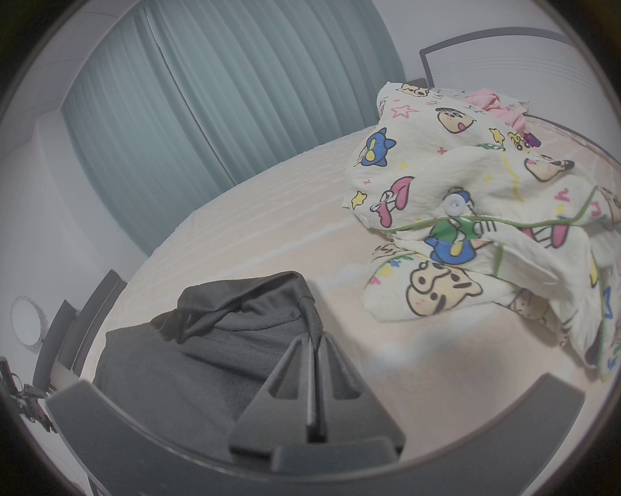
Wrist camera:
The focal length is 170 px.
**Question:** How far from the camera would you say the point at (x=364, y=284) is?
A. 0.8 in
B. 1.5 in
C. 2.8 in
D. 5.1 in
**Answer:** D. 5.1 in

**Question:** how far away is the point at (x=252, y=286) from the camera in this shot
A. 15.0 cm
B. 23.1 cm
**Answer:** A. 15.0 cm

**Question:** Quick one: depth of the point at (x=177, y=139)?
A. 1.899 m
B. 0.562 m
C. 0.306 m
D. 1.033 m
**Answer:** D. 1.033 m

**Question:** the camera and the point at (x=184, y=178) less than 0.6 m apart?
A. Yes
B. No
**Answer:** B. No

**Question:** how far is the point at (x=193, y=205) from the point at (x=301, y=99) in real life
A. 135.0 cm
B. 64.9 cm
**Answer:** A. 135.0 cm

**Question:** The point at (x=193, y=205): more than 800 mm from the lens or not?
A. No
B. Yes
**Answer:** B. Yes

